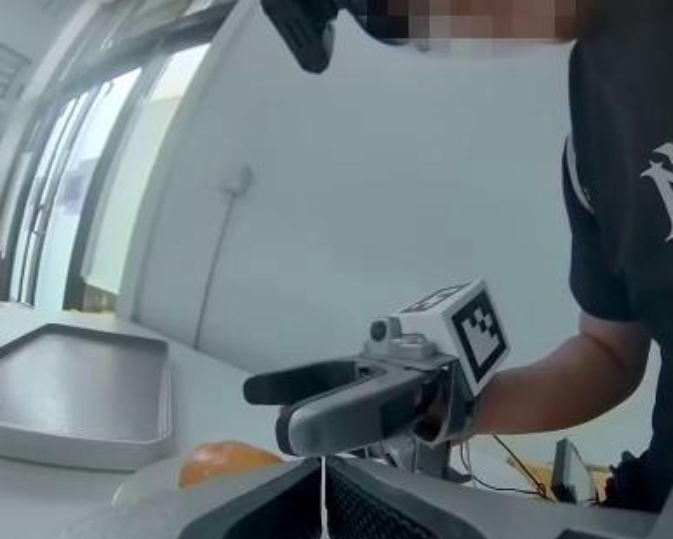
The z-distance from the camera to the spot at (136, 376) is 31.0 cm.
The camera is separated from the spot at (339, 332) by 53.6 cm.
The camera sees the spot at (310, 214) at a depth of 57.9 cm.
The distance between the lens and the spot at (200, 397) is 34.2 cm.
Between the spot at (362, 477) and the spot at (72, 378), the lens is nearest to the spot at (362, 477).
